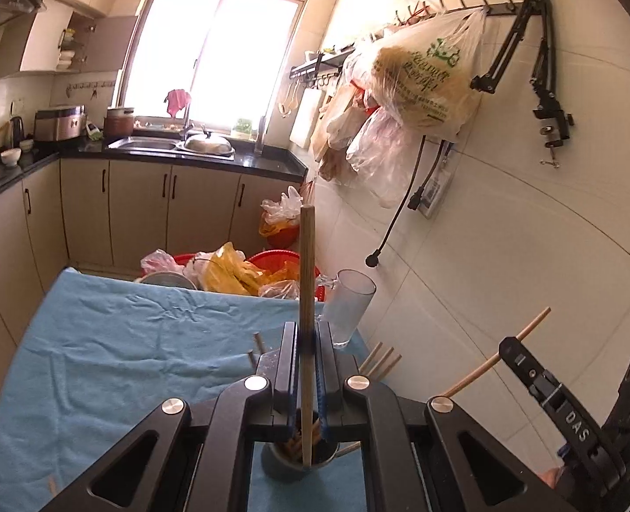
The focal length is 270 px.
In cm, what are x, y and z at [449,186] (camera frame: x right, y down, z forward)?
(29.7, -15.4, 52.9)

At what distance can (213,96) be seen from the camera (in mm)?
1538

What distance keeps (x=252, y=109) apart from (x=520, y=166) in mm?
1758

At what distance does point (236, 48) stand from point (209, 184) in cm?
107.2

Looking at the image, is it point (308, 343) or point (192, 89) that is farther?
point (192, 89)

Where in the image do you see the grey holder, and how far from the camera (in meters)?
(296, 461), 0.232 meters

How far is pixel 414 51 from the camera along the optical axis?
368 millimetres

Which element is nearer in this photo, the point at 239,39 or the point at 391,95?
the point at 391,95

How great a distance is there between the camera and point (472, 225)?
1.541 ft

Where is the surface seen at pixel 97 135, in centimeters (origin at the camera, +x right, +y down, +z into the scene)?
(-138.9, -78.7, 117.9)

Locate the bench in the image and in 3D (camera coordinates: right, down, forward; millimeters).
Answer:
[103, 354], at (-350, 163, 323)

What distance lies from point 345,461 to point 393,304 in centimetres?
42.7

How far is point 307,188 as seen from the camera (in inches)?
53.08

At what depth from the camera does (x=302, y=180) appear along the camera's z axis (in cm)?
141.5

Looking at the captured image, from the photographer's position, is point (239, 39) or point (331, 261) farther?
point (239, 39)

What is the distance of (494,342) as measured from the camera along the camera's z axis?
1.270 feet

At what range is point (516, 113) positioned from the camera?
0.352 m

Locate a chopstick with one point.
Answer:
(306, 275)

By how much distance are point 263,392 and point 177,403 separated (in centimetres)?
2.6

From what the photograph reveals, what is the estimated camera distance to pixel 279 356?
0.310 feet
